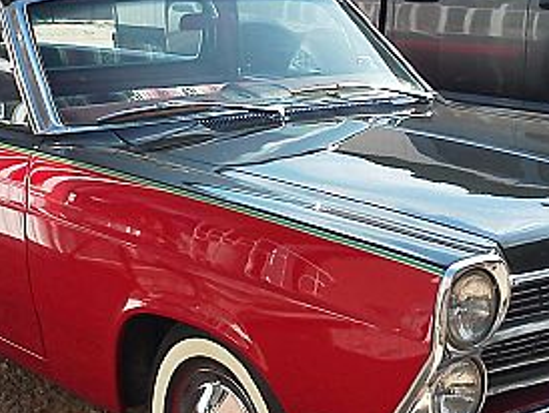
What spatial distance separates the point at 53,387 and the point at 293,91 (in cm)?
139

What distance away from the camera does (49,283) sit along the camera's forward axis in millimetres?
3612

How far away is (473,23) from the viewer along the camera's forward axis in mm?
5894

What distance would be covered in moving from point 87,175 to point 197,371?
0.63 m

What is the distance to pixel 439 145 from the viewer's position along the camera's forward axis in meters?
3.71

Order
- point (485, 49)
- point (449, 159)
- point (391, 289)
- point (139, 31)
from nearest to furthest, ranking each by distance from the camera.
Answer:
1. point (391, 289)
2. point (449, 159)
3. point (139, 31)
4. point (485, 49)

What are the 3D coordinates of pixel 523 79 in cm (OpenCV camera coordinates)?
(113, -58, 573)

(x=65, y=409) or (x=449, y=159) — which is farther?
(x=65, y=409)

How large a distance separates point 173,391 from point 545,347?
1025 millimetres

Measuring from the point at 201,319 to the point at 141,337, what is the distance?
0.45 m

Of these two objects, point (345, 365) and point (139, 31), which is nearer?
point (345, 365)

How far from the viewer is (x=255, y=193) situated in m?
3.13

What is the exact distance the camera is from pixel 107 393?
3.55m

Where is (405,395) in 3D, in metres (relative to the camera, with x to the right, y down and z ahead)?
(0.27, 0.40, 2.67)

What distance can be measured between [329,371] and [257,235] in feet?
1.22

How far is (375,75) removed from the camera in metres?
4.48

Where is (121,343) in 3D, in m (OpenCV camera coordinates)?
(-0.42, 0.37, 3.45)

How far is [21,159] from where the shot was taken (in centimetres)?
372

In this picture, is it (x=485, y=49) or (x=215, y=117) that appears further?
(x=485, y=49)

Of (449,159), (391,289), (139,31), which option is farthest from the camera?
(139,31)

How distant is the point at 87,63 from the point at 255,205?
122 centimetres

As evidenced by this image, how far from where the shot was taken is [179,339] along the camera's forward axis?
3.29 m

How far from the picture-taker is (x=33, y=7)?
403cm
